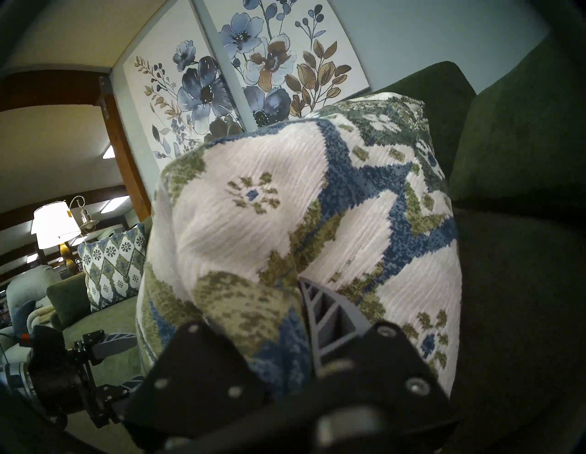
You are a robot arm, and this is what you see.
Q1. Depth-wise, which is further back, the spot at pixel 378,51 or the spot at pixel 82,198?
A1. spot at pixel 82,198

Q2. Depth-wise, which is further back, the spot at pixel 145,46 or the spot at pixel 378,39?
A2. spot at pixel 145,46

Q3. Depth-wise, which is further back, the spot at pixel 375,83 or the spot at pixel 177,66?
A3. spot at pixel 177,66

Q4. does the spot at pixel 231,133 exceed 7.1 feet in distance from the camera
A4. no

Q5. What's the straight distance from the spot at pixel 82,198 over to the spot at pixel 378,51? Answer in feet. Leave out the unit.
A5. 16.8

